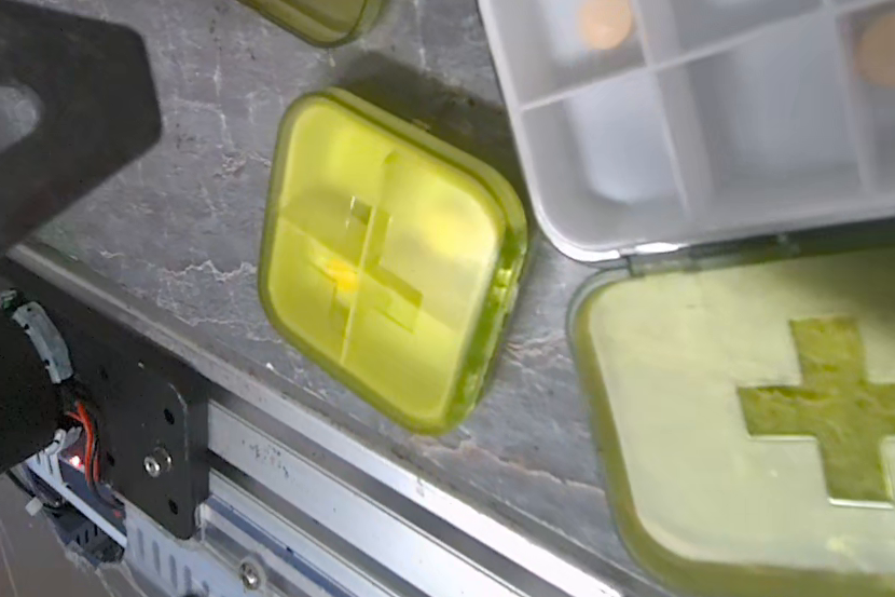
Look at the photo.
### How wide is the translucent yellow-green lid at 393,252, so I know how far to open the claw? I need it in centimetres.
7.0cm.

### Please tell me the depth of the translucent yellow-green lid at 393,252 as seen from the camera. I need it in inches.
6.9in.

